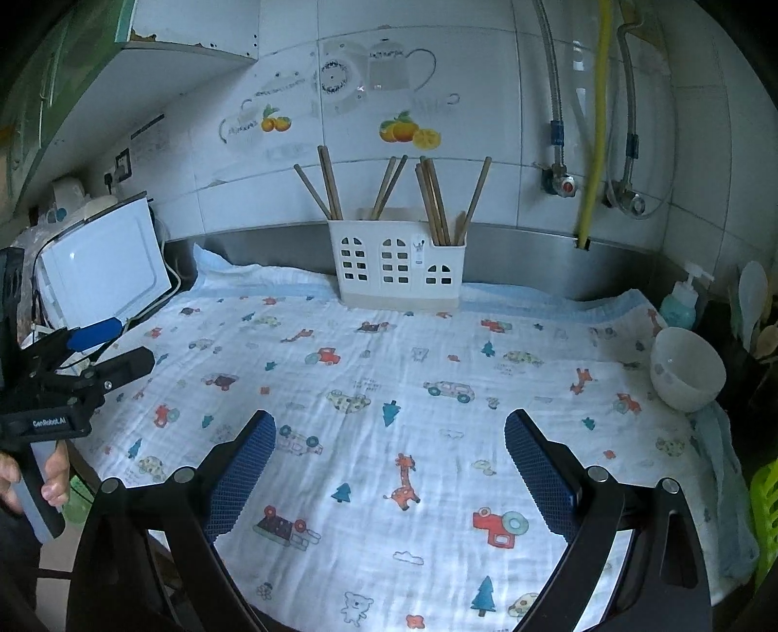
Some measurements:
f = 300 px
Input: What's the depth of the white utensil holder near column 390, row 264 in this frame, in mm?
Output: About 414 millimetres.
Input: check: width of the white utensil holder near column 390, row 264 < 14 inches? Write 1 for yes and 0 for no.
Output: 1
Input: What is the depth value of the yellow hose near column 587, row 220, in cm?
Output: About 40.0 centimetres.
